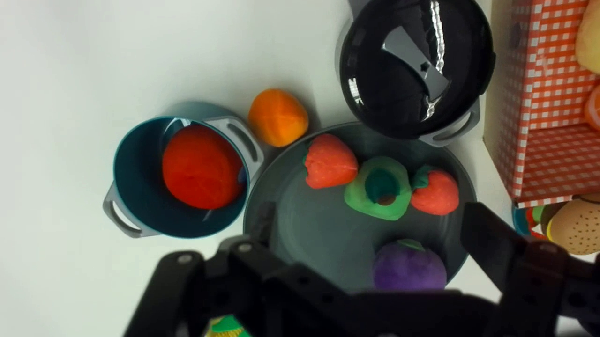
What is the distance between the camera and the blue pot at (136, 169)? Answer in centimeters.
31.5 centimeters
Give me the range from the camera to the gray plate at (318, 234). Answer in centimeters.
40.0 centimeters
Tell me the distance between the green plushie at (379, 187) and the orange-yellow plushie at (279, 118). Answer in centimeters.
10.9 centimeters
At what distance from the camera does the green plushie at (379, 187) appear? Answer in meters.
0.299 meters
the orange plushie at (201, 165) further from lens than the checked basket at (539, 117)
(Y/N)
N
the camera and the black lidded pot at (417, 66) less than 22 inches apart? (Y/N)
Y
